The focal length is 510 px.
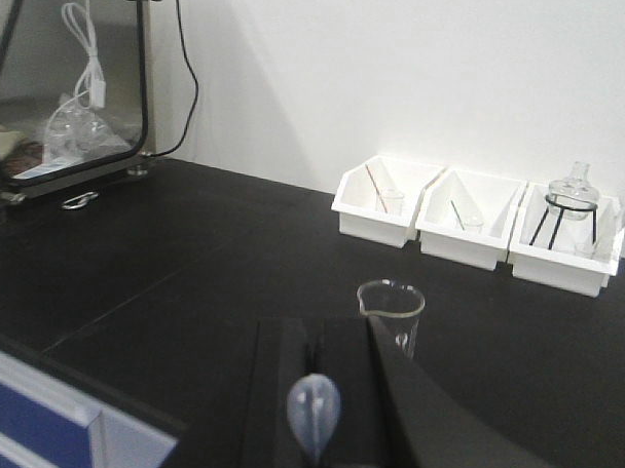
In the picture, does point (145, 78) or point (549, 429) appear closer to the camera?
point (549, 429)

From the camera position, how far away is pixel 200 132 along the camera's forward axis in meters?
1.33

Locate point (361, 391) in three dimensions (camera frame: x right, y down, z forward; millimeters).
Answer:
(9, 29, 94)

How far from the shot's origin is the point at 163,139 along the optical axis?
1.39 meters

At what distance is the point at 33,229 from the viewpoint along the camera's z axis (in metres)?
0.92

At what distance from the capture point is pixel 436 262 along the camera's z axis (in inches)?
35.63

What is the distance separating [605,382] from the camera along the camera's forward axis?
0.63 m

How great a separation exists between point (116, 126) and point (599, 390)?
1035 mm

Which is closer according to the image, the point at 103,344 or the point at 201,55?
the point at 103,344

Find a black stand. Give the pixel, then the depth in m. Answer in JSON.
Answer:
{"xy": [558, 224], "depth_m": 0.852}

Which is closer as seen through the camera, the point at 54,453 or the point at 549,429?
the point at 549,429

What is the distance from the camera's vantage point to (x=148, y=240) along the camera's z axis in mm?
909

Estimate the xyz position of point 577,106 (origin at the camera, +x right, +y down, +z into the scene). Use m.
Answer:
(0.487, -0.236, 0.937)

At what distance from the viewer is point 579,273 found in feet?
2.69

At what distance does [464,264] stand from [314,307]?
0.32 metres

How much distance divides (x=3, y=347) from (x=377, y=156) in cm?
78.2

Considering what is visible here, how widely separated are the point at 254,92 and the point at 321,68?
0.616 ft

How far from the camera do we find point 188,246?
0.89 meters
